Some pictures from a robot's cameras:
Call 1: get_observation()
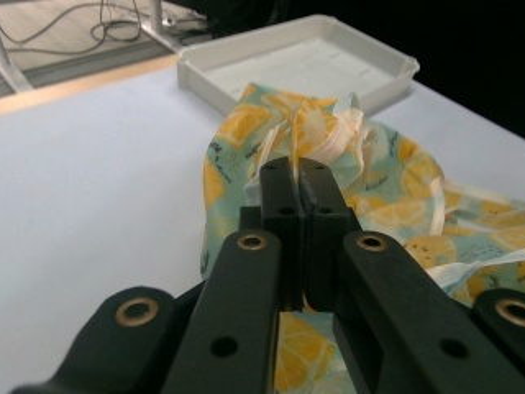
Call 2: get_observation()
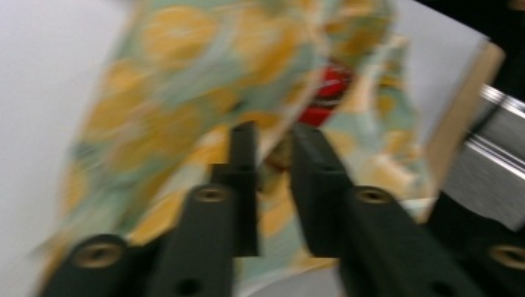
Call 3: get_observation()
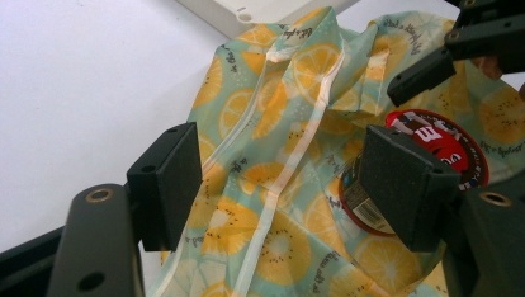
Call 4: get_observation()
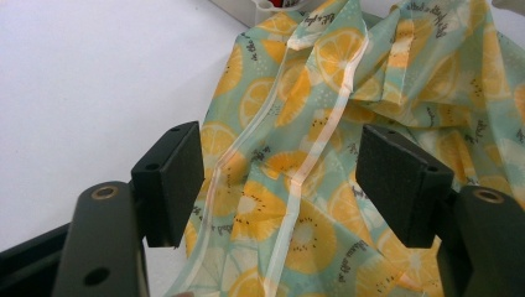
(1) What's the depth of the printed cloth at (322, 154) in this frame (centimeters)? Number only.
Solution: 19
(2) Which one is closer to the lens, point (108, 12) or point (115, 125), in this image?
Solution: point (115, 125)
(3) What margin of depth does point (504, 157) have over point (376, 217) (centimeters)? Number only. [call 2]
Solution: 112
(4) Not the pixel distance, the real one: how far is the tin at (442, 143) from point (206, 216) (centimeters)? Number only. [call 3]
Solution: 15
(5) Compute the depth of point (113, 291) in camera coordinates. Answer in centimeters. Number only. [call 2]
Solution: 5
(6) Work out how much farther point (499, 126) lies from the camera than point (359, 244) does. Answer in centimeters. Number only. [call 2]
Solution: 121
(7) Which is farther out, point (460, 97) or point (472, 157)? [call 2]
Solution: point (472, 157)
